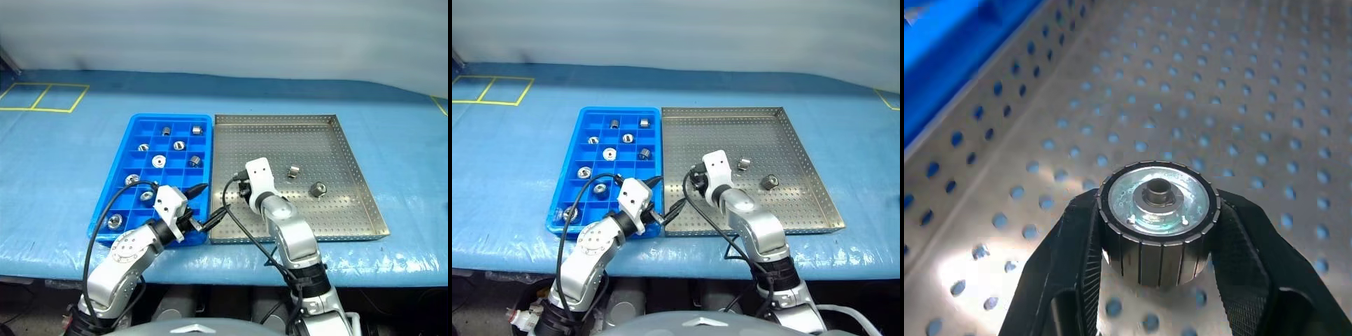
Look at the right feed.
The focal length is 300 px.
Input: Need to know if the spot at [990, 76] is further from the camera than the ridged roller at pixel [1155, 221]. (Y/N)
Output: Y
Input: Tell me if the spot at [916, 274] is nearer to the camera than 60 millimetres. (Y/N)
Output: N
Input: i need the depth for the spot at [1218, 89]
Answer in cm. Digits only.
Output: 20.2
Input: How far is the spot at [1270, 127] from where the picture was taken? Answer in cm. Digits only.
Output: 18.6
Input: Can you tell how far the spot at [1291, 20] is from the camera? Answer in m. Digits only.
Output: 0.245
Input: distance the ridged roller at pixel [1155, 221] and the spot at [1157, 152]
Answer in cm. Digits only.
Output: 9.3
